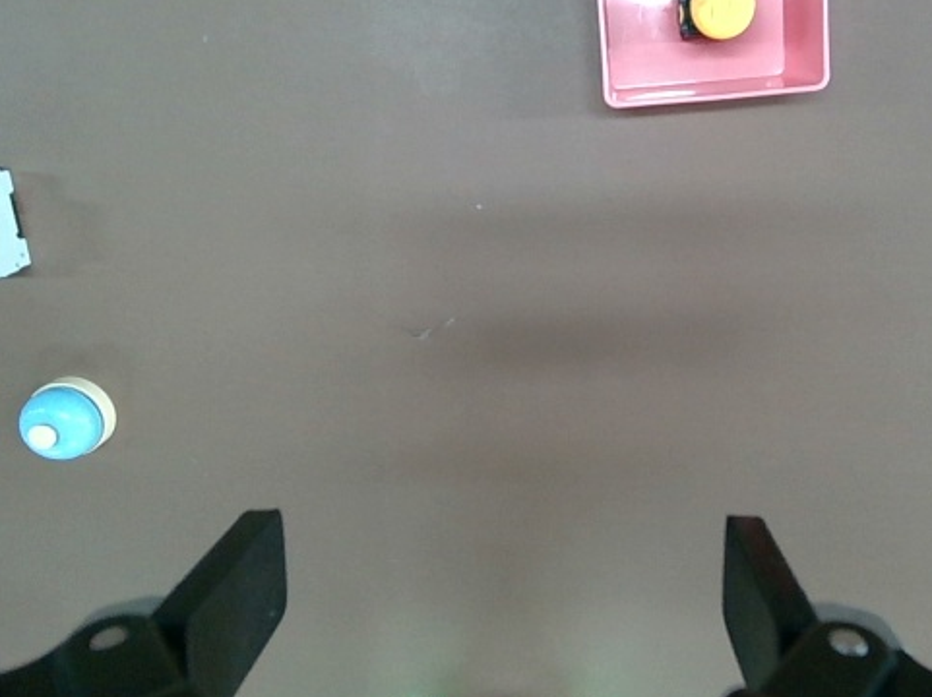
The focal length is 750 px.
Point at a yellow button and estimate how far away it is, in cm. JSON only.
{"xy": [721, 6], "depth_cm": 45.4}
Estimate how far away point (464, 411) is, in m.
0.60
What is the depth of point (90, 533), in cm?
62.8
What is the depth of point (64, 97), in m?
0.54
